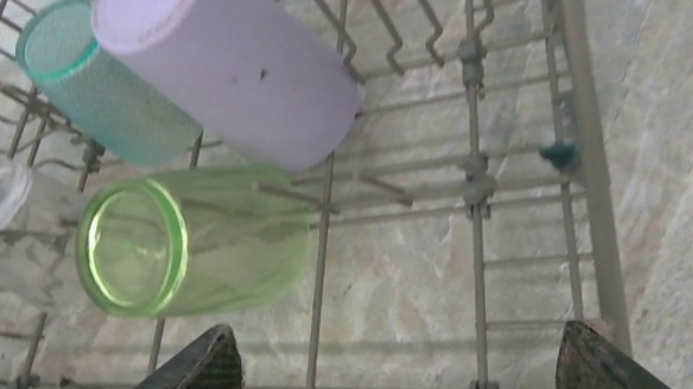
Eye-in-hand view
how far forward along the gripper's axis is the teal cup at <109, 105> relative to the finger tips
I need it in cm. 23.4
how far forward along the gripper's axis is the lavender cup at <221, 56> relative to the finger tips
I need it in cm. 16.8
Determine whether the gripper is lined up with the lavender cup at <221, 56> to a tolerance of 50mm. no
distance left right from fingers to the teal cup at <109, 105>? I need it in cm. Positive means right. -17.1
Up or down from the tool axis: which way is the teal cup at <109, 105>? down
